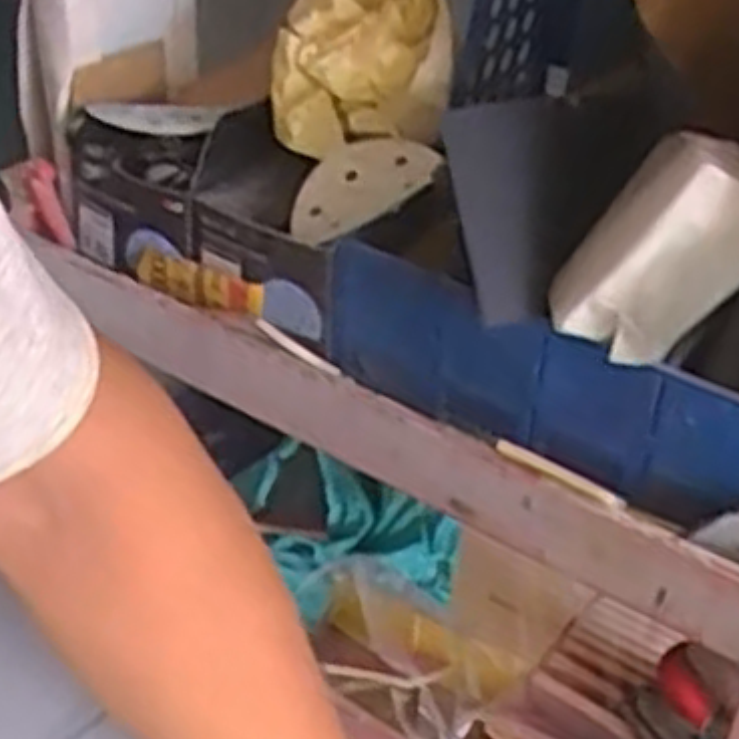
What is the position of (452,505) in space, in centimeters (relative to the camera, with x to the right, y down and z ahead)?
(5.4, 8.8, 84.4)

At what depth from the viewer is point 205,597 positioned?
0.401 metres

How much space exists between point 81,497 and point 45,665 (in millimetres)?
205

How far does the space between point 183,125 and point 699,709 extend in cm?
57.1

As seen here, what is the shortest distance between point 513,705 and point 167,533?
0.719 meters

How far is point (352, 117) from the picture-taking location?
0.937 m

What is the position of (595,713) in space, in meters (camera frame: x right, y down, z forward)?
(0.178, 0.272, 1.026)

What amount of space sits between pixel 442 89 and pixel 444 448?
263 mm

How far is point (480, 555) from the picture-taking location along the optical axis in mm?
1232

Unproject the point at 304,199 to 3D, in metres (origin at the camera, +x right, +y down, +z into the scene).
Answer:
(-0.047, -0.123, 0.944)

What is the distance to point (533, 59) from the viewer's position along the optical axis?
3.203 ft

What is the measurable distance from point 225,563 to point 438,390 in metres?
0.504

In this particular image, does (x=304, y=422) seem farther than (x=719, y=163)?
Yes

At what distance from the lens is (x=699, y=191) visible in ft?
2.476

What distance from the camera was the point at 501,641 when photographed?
103.6 centimetres

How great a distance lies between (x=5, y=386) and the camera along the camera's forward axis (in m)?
0.353

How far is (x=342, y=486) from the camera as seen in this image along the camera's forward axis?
1060 millimetres

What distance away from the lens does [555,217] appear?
0.832 meters

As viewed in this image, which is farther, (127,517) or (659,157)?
(659,157)

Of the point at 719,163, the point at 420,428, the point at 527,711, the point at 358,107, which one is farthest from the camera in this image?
the point at 527,711

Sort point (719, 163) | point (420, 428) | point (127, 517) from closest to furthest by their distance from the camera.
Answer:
point (127, 517) < point (719, 163) < point (420, 428)

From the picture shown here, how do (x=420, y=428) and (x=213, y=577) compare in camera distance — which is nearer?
(x=213, y=577)

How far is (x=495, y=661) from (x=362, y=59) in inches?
18.86
